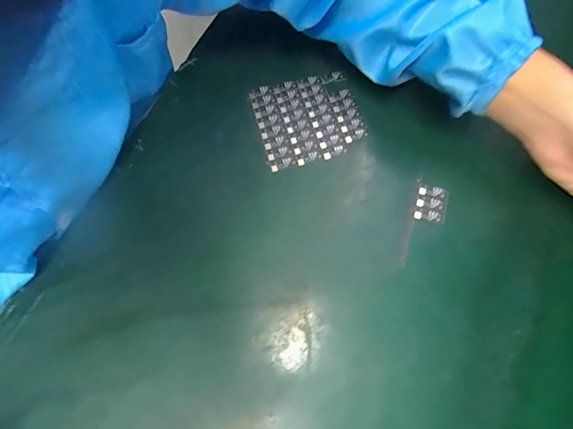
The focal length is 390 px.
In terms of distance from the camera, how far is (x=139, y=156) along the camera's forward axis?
0.36m

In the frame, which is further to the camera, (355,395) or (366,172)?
(366,172)

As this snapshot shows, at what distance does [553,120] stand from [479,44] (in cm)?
8.1

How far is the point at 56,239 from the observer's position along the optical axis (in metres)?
0.32

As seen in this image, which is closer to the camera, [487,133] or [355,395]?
[355,395]

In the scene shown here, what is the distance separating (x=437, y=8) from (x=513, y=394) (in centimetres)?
30.5

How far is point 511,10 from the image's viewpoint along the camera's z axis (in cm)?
30.2

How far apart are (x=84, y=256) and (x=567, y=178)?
15.63 inches

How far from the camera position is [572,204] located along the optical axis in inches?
13.00

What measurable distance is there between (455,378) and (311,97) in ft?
0.92

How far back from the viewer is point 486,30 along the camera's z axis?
0.30 meters

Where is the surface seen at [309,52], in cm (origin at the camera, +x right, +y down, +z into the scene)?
(2.5, -17.6, 42.4)

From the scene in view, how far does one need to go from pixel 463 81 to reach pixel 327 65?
0.501 ft

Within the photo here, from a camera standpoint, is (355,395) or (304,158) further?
(304,158)

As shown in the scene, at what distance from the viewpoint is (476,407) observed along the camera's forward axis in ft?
0.94

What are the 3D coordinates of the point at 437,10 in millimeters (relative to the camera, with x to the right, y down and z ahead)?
(122, -165, 316)

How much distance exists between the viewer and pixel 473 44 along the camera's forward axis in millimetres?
308

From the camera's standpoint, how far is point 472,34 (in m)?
0.31

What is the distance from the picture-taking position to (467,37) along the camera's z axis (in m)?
0.31

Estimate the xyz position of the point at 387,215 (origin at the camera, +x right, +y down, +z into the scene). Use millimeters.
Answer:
(89, 1, 345)

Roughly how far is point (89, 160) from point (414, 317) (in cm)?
29.5
